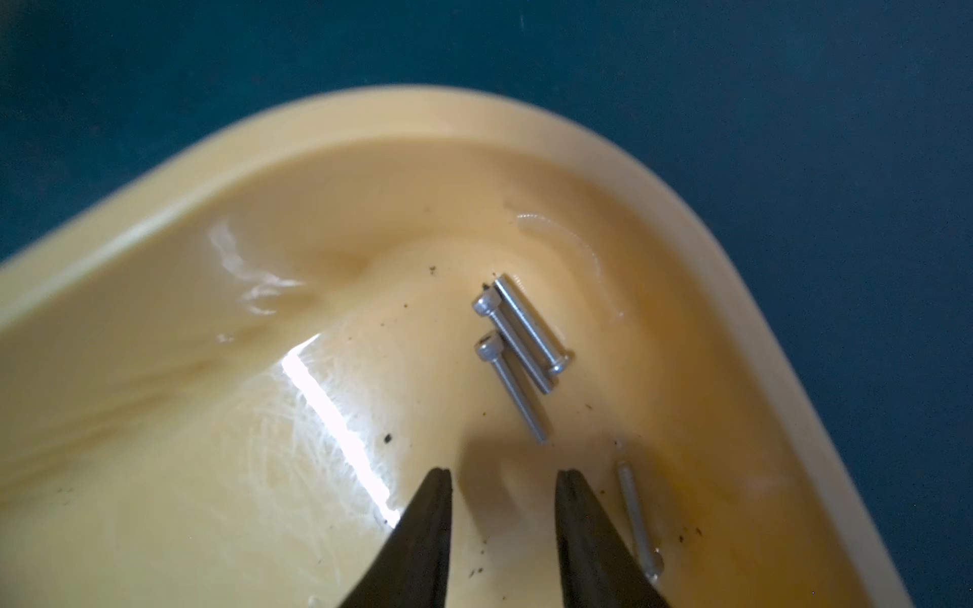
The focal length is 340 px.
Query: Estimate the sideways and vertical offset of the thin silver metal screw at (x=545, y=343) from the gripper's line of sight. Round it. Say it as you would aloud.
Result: two centimetres to the right and three centimetres up
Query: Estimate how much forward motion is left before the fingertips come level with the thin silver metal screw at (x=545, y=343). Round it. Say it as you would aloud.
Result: three centimetres
